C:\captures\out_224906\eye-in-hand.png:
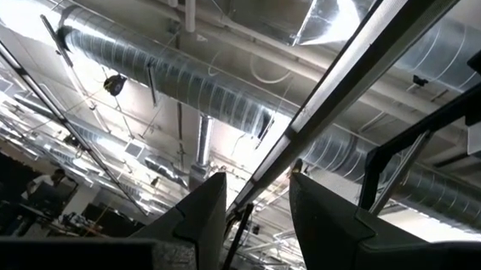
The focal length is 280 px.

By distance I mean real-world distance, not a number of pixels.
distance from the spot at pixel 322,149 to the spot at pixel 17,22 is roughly 3.2 m
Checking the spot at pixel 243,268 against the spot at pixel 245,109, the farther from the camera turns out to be the spot at pixel 243,268.
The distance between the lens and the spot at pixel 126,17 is 2.7 m.
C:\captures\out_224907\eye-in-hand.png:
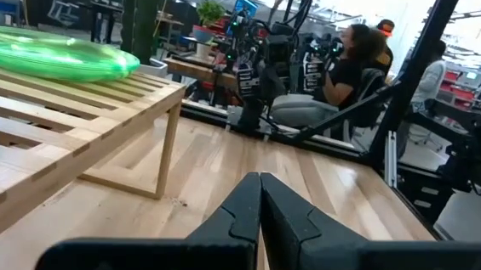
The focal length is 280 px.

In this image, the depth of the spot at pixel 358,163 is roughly 0.8 m.
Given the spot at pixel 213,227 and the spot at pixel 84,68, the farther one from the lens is the spot at pixel 84,68.
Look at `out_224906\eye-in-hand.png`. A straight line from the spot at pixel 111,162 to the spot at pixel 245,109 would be 4.1 m long.
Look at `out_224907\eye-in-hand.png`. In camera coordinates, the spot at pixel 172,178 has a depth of 0.5 m.
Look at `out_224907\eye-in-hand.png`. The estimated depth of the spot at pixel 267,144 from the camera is 0.7 m.
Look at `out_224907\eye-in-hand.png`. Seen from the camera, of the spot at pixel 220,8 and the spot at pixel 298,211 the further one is the spot at pixel 220,8.
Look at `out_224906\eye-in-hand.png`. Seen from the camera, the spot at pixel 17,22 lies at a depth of 2.7 m.
